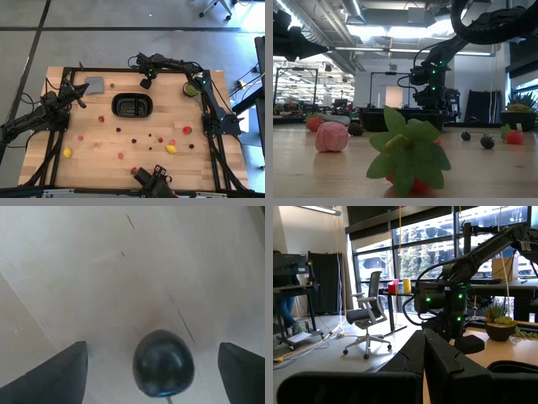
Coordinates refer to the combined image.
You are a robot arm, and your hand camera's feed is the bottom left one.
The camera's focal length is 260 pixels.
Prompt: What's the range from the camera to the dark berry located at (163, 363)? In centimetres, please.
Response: It's about 9.9 cm away.

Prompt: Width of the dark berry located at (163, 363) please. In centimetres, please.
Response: I'd say 2.4 cm.

